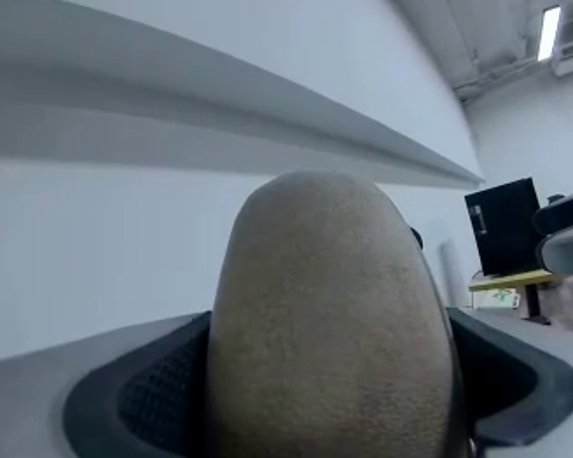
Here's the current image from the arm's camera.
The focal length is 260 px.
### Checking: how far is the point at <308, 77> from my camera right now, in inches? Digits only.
21

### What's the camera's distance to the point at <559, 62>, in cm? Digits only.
240

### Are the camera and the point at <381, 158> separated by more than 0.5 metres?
Yes

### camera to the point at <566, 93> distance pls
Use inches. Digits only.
103

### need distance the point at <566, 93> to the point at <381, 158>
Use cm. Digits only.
500

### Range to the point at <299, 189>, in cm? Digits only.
9

